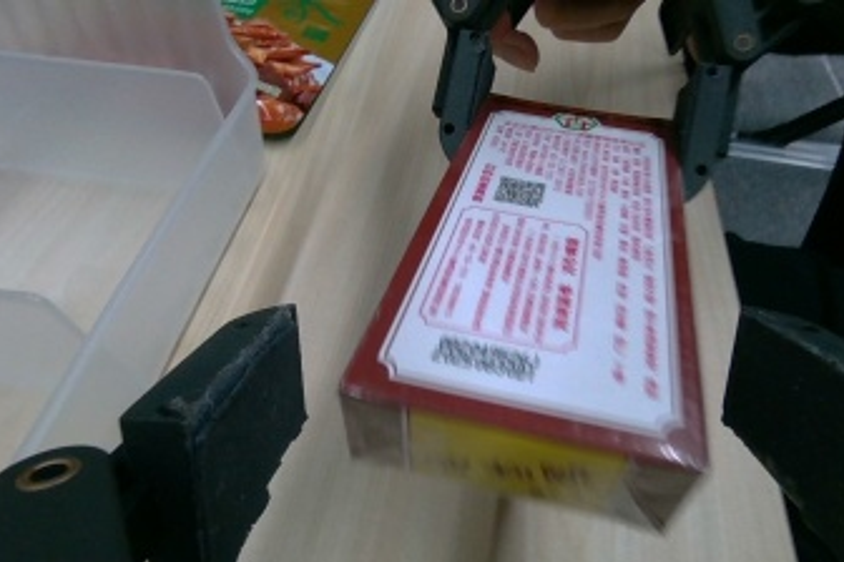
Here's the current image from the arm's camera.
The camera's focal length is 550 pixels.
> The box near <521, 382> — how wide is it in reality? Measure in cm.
5.9
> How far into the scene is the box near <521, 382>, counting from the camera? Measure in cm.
9.4
